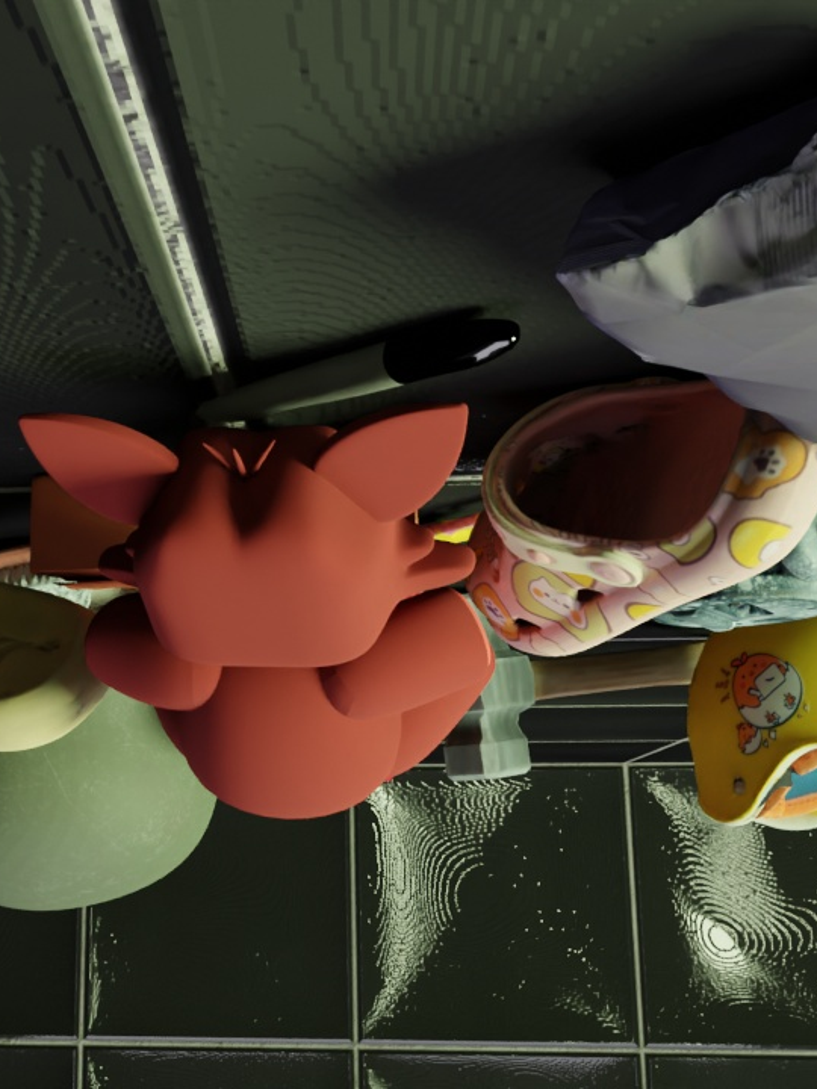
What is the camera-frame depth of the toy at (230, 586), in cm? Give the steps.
Edges: (35, 559), (476, 559)
Real size across the line of sight ≈ 16.9 cm
Size in the image = 476 − 35 = 441 px
Focal length ≈ 1390 px
Depth = focal length × real size / size in the image = 1390 × 16.9 / 441 = 53.3 cm
